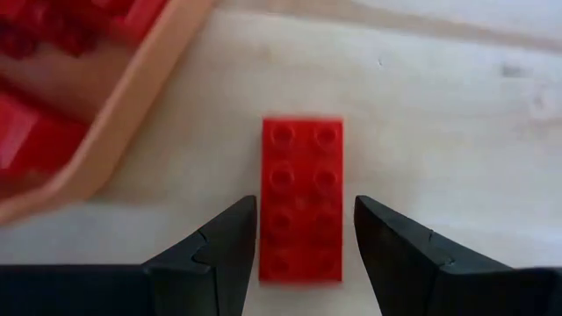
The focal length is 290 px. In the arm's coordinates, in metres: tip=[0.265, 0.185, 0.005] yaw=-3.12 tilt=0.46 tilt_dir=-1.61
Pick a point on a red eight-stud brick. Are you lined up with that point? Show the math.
Red eight-stud brick: pixel (302, 202)
Spot straight below the gripper: (308, 209)
Error right in the image ≈ -0.003 m
Error up in the image ≈ 0.003 m
Image right, in the arm's axes = (cos(yaw), sin(yaw)) = (cos(-3.12), sin(-3.12)) = (-1.000, -0.022)
Image up, in the arm's axes = (-sin(yaw), cos(yaw)) = (0.022, -1.000)
Move = error right × image right + error up × image up = -0.003 × (-1.000, -0.022) + 0.003 × (0.022, -1.000) = (0.003, -0.003) m
New position = tip + move = (0.265, 0.185) + (0.003, -0.003) = (0.268, 0.182) m
Distance to move = √(0.003² + (-0.003)²) = 0.004 m
Lined up (within 0.02 m)? 0.004 < 0.02, so yes
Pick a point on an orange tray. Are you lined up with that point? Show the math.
Orange tray: pixel (132, 114)
Spot straight below the gripper: (308, 209)
Error right in the image ≈ -0.068 m
Error up in the image ≈ 0.037 m
Image right, in the arm's axes = (cos(yaw), sin(yaw)) = (cos(-3.12), sin(-3.12)) = (-1.000, -0.022)
Image up, in the arm's axes = (-sin(yaw), cos(yaw)) = (0.022, -1.000)
Move = error right × image right + error up × image up = -0.068 × (-1.000, -0.022) + 0.037 × (0.022, -1.000) = (0.069, -0.036) m
New position = tip + move = (0.265, 0.185) + (0.069, -0.036) = (0.334, 0.149) m
Distance to move = √(0.069² + (-0.036)²) = 0.078 m
Lined up (within 0.02 m)? 0.078 ≥ 0.02, so no
